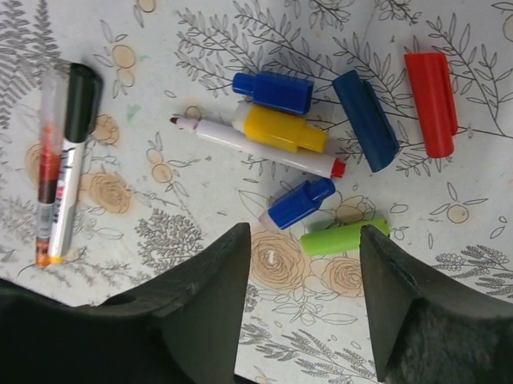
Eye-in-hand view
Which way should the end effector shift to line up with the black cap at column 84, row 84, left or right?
Left.
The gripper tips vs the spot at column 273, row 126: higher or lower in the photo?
Lower.
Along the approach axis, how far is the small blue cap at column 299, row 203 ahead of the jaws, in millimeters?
23 mm.
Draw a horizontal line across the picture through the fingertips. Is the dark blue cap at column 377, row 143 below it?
No.
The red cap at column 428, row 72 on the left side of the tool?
No.
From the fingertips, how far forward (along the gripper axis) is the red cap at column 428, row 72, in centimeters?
3.8 cm.
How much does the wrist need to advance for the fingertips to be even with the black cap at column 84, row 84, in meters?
0.071 m.
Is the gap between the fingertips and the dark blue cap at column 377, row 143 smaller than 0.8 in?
No.
